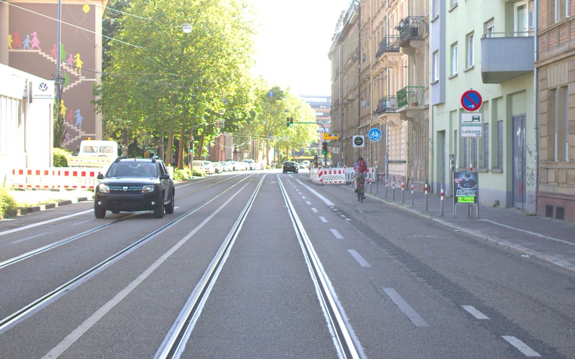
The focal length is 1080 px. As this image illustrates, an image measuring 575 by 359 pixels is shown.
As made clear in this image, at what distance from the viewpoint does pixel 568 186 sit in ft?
90.3

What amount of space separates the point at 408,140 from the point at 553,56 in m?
33.1

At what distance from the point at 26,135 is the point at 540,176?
102 ft

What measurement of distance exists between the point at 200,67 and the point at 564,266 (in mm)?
63339

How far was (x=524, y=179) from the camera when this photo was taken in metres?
33.4

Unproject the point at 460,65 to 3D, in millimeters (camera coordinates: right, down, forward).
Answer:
(7107, -4663, 44546)

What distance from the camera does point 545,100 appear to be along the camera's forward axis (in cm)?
2957

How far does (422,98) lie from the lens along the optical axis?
2234 inches

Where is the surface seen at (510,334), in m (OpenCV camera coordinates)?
(2.03, 1.41, 9.87)

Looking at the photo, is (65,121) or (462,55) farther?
(65,121)

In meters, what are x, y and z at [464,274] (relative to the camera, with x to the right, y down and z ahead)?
(2.50, 1.33, 15.26)

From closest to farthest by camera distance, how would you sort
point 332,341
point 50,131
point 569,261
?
point 332,341 < point 569,261 < point 50,131

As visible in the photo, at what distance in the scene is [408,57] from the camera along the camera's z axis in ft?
199

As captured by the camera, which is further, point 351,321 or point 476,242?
point 476,242

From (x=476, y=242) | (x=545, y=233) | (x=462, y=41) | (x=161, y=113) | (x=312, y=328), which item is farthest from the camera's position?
(x=161, y=113)

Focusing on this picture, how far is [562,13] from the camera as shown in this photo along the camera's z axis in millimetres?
28560

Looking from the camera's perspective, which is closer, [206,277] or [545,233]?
[206,277]

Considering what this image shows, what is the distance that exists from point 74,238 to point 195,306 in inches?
380

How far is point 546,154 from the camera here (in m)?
29.6

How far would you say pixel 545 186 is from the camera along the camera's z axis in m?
29.7

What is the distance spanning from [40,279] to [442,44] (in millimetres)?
36154

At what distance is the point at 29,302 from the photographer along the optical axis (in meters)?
11.3

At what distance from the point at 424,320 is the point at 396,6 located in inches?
2372
